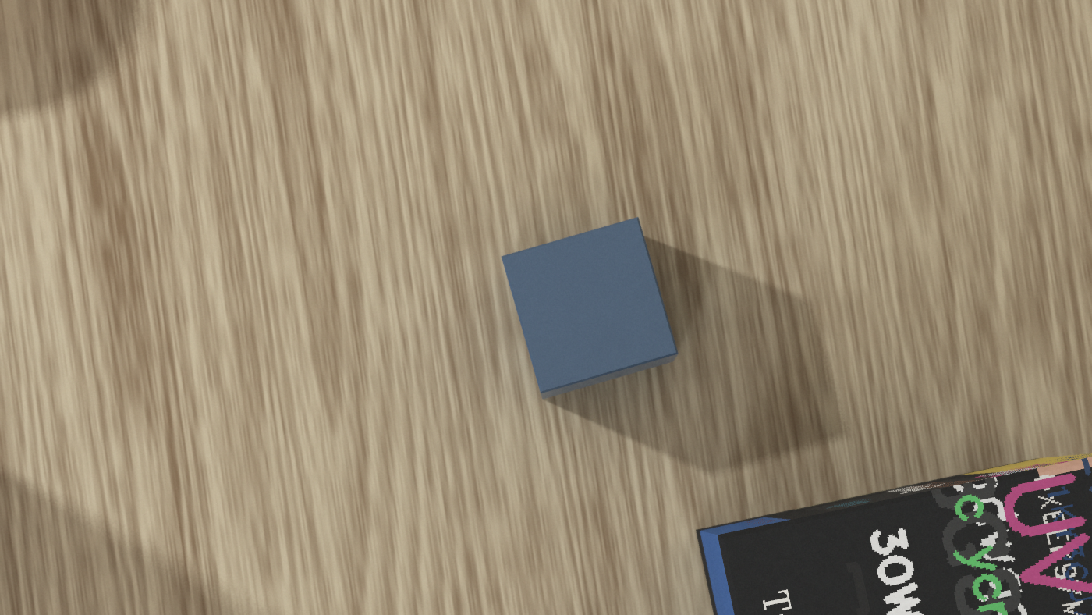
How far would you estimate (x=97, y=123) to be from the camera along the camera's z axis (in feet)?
1.570

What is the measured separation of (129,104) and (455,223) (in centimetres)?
6.8

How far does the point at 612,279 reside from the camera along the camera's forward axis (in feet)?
1.471

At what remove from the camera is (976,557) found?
1.296ft

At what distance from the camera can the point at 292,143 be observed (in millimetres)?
478

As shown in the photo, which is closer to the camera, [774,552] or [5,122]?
[774,552]

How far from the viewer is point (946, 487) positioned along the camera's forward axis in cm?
39.7

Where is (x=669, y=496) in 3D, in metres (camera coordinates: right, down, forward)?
(0.024, 0.037, 0.471)

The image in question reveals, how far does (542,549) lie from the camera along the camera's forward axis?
47.1cm

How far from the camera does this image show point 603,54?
0.478 meters

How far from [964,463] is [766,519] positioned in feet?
0.184

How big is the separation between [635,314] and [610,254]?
12 mm

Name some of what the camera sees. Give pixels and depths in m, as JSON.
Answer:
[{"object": "cube", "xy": [590, 307], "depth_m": 0.448}]

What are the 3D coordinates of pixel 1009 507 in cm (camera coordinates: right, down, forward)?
(7.5, 3.2, 39.5)

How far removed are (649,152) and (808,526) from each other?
107 mm

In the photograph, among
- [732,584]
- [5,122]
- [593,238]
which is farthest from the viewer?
[5,122]

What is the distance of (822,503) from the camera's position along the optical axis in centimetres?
47.1

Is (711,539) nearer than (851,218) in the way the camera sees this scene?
Yes
